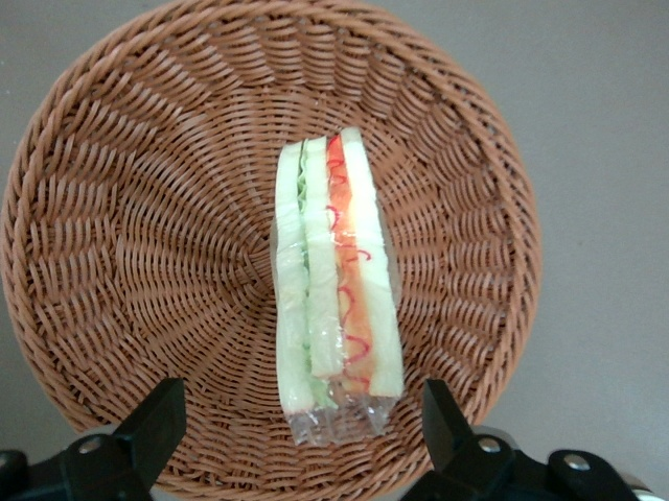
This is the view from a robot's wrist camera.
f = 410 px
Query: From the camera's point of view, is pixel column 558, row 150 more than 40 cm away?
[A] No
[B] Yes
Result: A
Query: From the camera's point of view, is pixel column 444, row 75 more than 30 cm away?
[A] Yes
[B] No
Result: B
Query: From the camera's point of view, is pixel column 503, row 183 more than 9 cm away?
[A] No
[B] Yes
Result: B
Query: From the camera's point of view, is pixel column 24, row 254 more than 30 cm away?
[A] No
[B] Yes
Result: A
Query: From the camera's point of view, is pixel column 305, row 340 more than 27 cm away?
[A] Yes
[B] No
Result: B
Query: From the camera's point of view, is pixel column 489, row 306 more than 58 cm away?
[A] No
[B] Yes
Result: A
